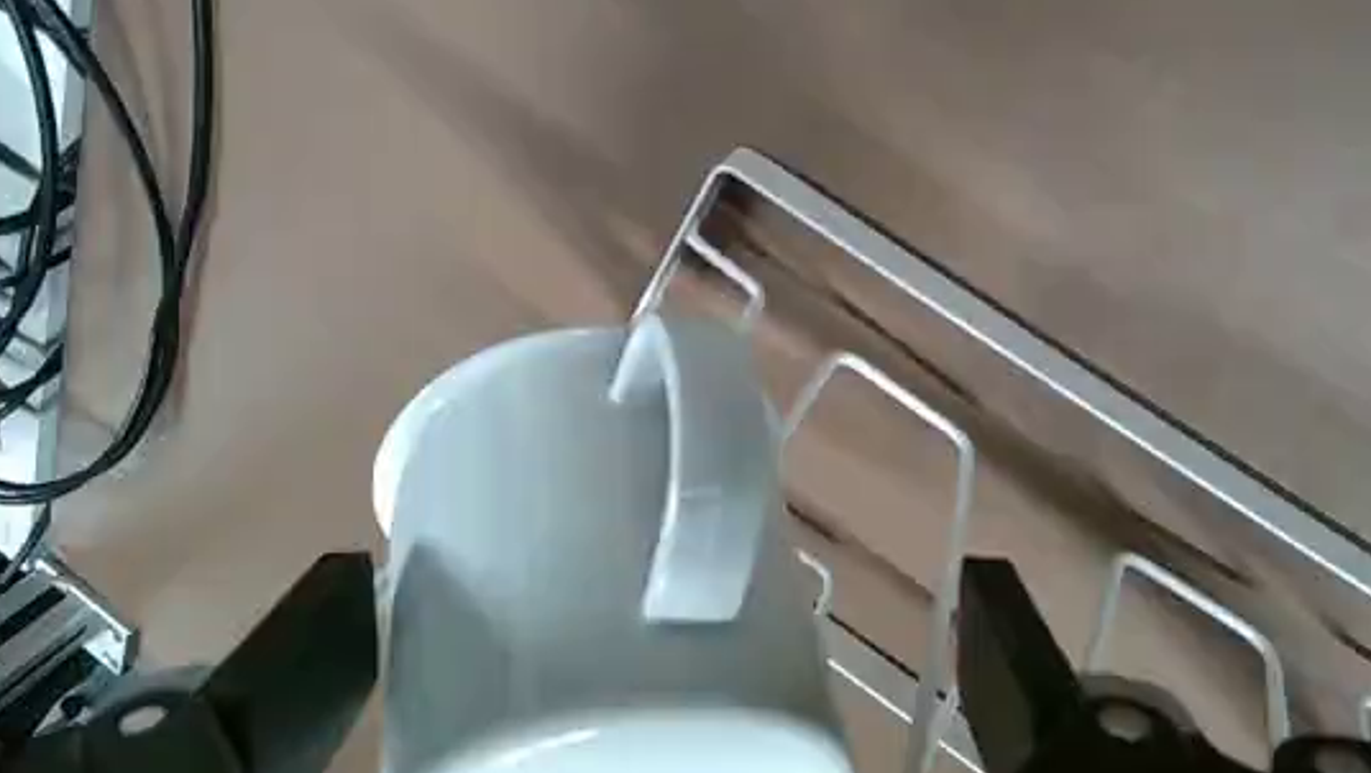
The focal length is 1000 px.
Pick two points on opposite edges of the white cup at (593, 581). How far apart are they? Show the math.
True size ≈ 6.1 cm
Edge pixels: (384, 581), (801, 581)
Size in pixels = 801 - 384 = 417 px
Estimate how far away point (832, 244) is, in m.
0.255
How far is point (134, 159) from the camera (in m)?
0.351
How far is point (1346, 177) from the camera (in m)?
0.202
